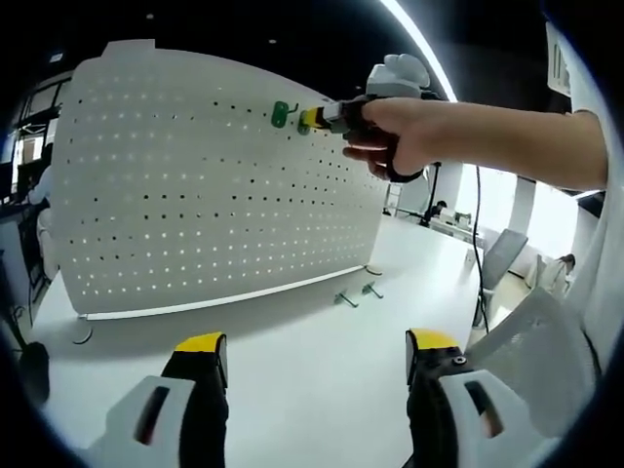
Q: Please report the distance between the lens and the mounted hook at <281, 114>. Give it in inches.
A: 10.9 in or so.
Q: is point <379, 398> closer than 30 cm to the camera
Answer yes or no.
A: yes
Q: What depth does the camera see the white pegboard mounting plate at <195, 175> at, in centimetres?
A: Roughly 23.0 cm from the viewpoint.
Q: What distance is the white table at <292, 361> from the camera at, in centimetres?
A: Somewhere near 23.8 cm.
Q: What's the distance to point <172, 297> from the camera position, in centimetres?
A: Depth: 25.3 cm.
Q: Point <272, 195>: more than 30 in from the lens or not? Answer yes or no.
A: no
